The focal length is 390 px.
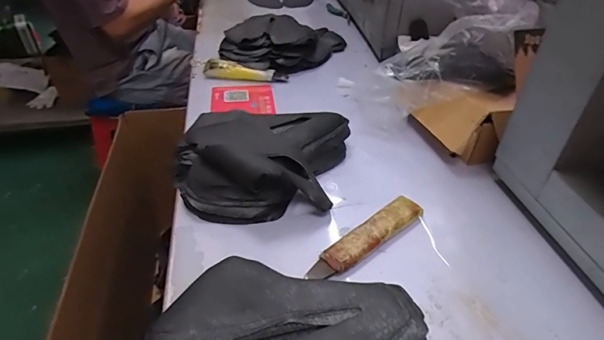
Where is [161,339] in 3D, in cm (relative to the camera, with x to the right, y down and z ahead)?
(-12.9, 15.7, 36.0)

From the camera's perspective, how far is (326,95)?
2.570ft

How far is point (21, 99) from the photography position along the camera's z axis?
2040 mm

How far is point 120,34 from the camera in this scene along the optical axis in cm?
115.3

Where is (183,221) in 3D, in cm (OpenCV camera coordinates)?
(-15.7, 6.9, 51.7)

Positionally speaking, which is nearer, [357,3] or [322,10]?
[357,3]

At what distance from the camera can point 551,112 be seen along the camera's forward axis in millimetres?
463

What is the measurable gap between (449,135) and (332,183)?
0.199 metres

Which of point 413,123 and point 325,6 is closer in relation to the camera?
point 413,123

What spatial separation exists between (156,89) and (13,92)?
4.147ft

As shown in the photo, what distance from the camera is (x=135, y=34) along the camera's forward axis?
1.179 meters

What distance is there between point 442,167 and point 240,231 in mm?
343

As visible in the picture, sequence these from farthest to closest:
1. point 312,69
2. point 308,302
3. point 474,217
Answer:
1. point 312,69
2. point 474,217
3. point 308,302

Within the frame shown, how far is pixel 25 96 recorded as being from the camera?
2059mm

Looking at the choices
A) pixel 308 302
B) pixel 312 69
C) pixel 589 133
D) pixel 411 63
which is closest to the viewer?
pixel 308 302

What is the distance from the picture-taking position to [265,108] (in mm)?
749

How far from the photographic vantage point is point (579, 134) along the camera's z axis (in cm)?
43.9

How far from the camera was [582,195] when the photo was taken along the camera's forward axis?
0.452 m

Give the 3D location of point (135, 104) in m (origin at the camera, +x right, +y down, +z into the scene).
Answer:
(-0.578, -0.229, 1.357)

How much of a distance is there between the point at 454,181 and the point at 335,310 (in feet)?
1.060

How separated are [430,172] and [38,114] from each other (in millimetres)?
2090

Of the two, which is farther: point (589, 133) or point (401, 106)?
point (401, 106)

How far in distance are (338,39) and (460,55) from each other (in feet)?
1.420
